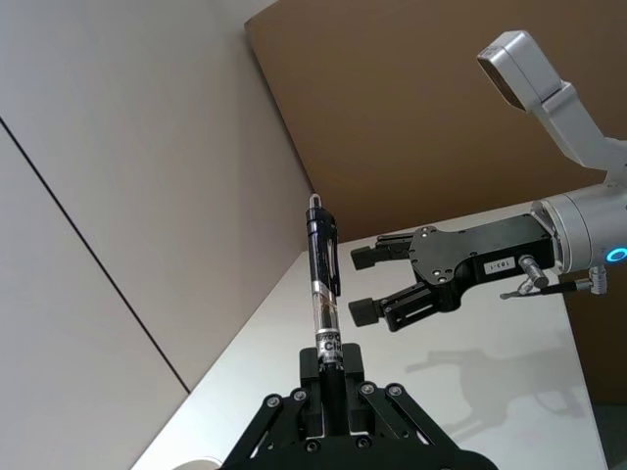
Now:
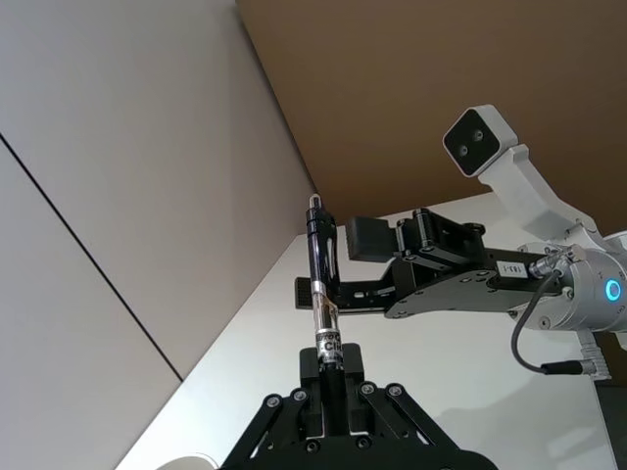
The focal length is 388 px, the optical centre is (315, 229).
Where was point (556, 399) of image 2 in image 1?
[552, 408]
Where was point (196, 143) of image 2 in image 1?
[205, 162]
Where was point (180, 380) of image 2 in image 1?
[188, 392]
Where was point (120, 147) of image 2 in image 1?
[135, 165]
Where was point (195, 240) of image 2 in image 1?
[203, 255]
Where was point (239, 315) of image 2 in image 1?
[244, 329]
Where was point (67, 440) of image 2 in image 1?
[77, 447]
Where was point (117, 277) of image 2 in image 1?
[128, 290]
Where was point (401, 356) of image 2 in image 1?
[402, 368]
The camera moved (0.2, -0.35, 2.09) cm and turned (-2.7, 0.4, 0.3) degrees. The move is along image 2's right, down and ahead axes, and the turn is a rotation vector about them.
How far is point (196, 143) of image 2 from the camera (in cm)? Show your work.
Same point in image 1: (205, 162)
Lens distortion: small
With the camera's turn undone = (205, 162) rotated by (2.7, -0.4, -0.3) degrees = (201, 143)
Shift in x = 201 - 196 = 5 px, too small to triangulate
Estimated depth ≈ 63.6 cm
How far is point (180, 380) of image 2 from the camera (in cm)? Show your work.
Same point in image 1: (188, 392)
Lens distortion: small
With the camera's turn undone = (188, 392) rotated by (2.7, -0.4, -0.3) degrees = (188, 372)
Shift in x = 188 - 180 = 8 px, too small to triangulate
Estimated depth ≈ 54.4 cm
